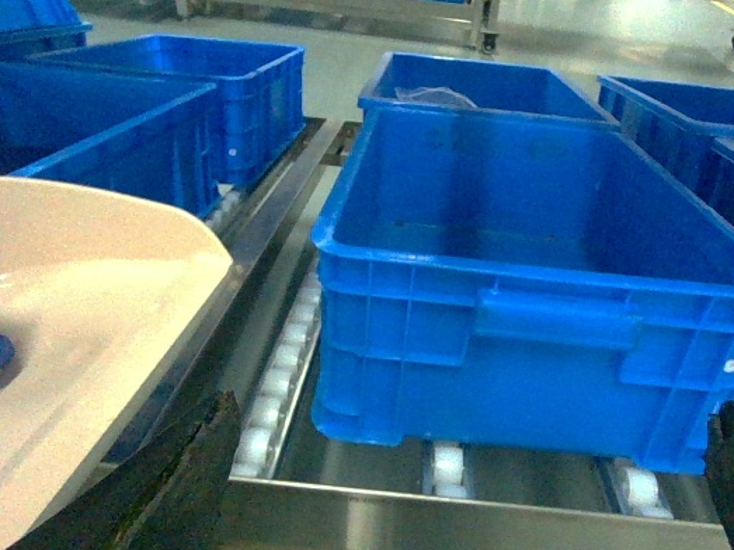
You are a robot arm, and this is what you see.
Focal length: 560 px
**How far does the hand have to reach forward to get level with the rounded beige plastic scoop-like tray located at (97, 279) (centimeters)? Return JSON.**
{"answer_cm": 17.3}

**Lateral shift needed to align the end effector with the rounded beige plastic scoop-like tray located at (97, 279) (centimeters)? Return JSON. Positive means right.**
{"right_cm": -17.8}

